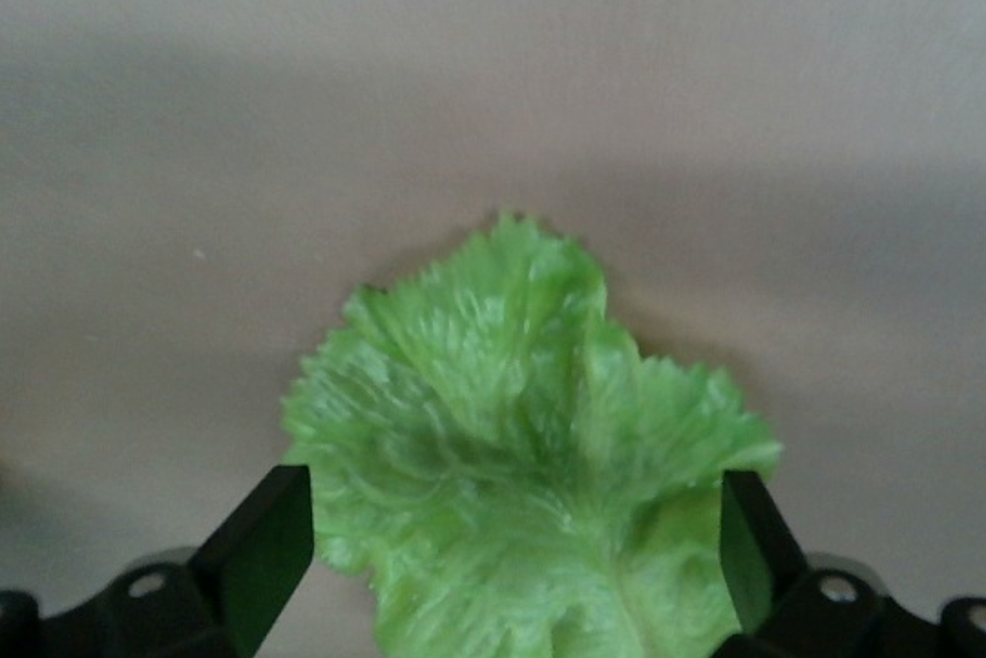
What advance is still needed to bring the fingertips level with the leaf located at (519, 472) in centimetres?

Approx. 1 cm.

